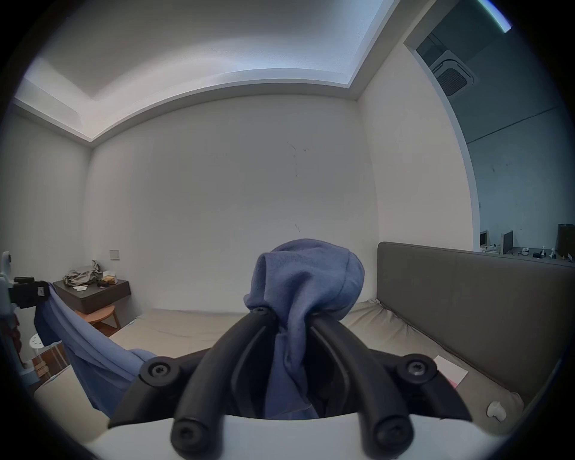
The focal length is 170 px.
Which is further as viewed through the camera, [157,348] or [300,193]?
[300,193]

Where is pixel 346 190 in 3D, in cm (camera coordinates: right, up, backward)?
(46.4, 31.2, -127.1)

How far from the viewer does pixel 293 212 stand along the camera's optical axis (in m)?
1.239

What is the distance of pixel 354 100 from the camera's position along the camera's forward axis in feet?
4.229

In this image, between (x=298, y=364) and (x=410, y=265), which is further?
(x=410, y=265)

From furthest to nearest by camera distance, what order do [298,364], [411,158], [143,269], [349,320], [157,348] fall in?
[143,269] → [349,320] → [411,158] → [157,348] → [298,364]

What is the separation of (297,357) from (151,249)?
1.576 metres

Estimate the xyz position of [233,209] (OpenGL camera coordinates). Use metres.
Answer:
(-0.393, 0.153, -1.201)

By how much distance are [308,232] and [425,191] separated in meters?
0.842

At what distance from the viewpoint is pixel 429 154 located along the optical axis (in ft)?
2.189

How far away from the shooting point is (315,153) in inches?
49.37

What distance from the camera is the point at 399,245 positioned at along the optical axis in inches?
38.93

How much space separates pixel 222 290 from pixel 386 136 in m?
1.717

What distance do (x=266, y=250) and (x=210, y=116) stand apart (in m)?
1.250

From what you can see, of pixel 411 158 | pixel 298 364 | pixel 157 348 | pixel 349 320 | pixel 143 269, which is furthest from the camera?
pixel 143 269

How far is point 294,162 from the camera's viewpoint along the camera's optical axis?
1240 millimetres

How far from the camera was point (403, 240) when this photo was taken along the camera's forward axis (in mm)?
991

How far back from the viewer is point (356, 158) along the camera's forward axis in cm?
128.1

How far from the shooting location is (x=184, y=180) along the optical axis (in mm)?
1165

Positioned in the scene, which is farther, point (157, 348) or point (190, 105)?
point (190, 105)

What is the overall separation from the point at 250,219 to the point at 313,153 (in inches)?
27.89

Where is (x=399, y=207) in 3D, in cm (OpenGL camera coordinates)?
(78.3, 15.9, -102.3)

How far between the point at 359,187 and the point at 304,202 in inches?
19.03
